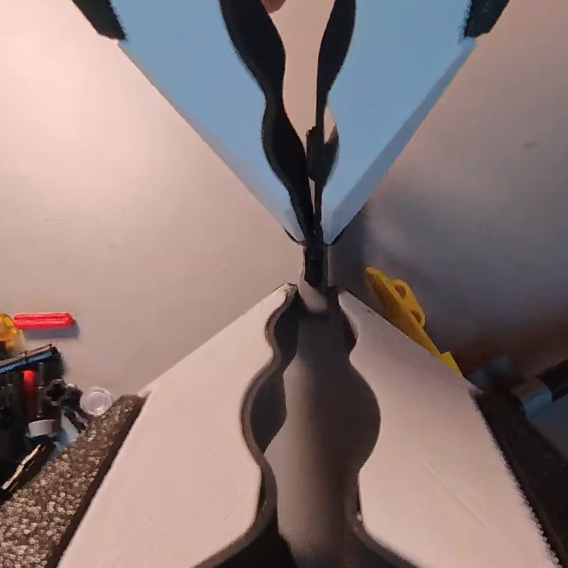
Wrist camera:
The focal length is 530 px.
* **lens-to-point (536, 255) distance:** 6.1 inches.
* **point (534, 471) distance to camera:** 3.0 inches.
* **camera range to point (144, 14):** 3.7 inches.
